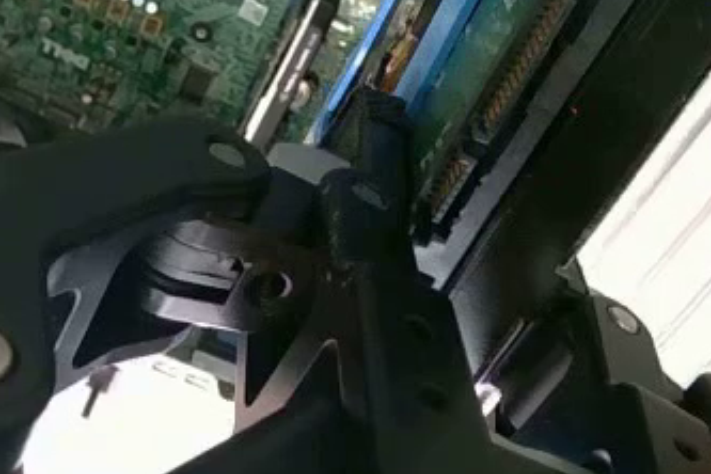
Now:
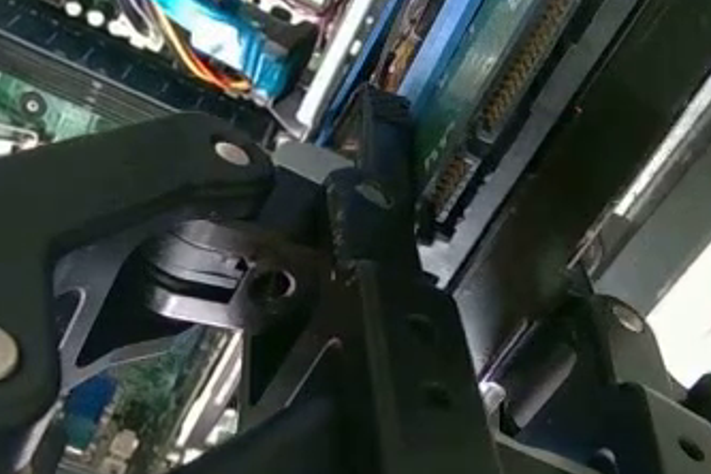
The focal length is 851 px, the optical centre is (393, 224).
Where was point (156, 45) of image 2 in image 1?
out of view
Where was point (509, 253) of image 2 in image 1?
moved
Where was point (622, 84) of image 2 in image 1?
moved
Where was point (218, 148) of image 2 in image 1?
on the gripper
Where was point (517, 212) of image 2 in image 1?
moved
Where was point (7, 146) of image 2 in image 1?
out of view
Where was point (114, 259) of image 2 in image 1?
on the gripper
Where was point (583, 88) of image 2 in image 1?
moved
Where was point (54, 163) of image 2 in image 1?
on the gripper
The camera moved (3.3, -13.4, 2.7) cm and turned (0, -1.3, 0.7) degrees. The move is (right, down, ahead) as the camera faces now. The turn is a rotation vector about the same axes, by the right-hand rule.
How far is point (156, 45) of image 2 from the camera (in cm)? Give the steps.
In image 1: out of view, so can't triangulate
Estimated depth ~ 32.9 cm
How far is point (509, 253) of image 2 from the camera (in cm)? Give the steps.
In image 1: it moved, so can't triangulate
Estimated depth ~ 13.1 cm
